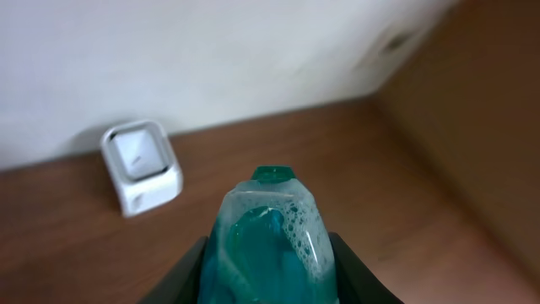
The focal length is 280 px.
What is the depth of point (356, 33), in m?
0.61
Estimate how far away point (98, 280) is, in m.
0.37
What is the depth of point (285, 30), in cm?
49.0
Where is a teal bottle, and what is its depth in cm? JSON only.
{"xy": [268, 266], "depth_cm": 6.4}
